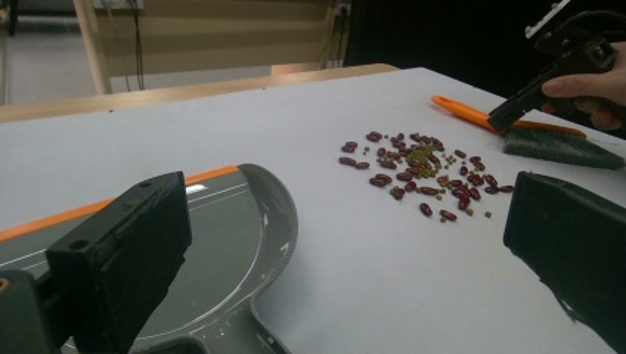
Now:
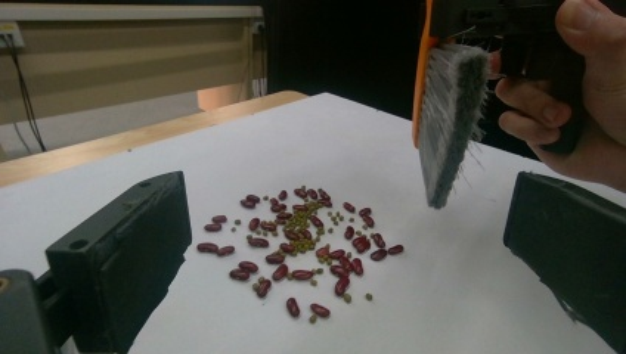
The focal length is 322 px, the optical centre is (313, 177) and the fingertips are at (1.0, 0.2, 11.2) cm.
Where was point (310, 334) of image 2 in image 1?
[442, 228]
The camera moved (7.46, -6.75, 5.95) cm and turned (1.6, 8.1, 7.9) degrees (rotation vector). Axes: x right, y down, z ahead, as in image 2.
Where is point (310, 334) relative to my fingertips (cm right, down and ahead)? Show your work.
Same point in image 1: (442, 228)
Lens distortion: small
With the camera's turn undone = (442, 228) rotated by (-1.6, -8.1, -7.9) degrees = (398, 220)
Disparity in y = 220 - 334 = -114 px
Pixels from centre = 220 - 177 = 43 px
Depth = (focal length · move down - pixels from centre · move ahead) / disparity = (322 · (-6.75) - 43 · 5.95) / (-114) = (-2173.5 - 255.85) / (-114) = -2429.35 / (-114) = 21.3 cm
Right of the camera = (x - centre x) · depth / focal length = (310 - 313) · 21.3 / 322 = -0.2 cm
Down from the camera = (y - centre y) · depth / focal length = (334 - 177) · 21.3 / 322 = 10.4 cm
From the fingertips = (right, down, depth) - fingertips = (-0.2, 10.4, 21.3) - (1.0, 0.2, 11.2) = (-1.2, 10.2, 10.1) cm
Between the fingers? no
